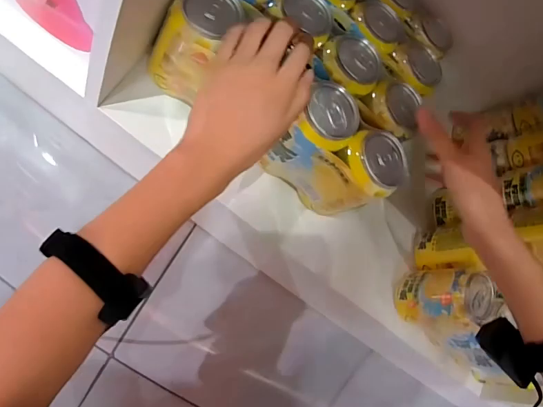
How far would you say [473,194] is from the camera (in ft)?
0.96

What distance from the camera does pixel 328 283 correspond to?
1.539 ft

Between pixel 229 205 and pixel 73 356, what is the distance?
0.767 feet

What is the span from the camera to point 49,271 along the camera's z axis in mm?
226

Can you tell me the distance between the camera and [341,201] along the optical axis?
0.41 m

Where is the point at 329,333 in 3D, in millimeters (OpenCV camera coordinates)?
(83, 184, 580)

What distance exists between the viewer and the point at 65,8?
31.2 centimetres

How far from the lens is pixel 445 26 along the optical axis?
1.566 feet

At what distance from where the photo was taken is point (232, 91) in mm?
305

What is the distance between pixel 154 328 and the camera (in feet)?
1.57

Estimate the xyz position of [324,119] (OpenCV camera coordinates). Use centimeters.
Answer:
(4.5, -7.1, 35.1)

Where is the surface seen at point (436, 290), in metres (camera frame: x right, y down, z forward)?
(0.183, 0.094, 0.436)

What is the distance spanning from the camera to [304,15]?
36.8cm
